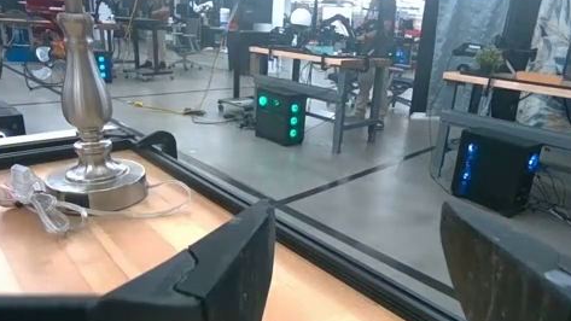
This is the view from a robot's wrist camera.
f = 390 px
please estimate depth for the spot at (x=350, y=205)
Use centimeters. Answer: About 260.8 cm
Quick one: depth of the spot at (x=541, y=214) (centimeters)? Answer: About 254.2 cm
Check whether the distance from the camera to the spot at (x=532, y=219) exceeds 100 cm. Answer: Yes
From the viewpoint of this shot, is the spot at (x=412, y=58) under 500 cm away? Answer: Yes
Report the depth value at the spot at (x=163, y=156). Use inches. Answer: About 28.9 in
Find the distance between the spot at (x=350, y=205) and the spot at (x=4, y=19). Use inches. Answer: About 169.5 in
